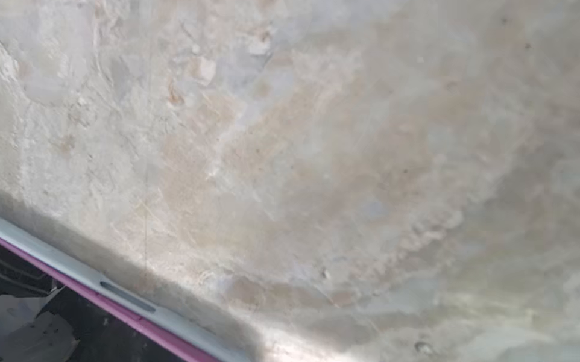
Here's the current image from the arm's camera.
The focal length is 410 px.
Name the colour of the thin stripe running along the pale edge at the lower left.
Pinkish purple

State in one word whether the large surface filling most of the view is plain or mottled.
Mottled

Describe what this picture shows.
A blurry close-up of a mottled beige and grey marble-like surface, with a pale, pink-striped edge and a dark area in the lower-left corner.

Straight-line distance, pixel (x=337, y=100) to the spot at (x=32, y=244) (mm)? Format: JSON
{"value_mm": 113}

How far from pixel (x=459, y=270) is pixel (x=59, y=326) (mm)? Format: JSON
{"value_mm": 125}

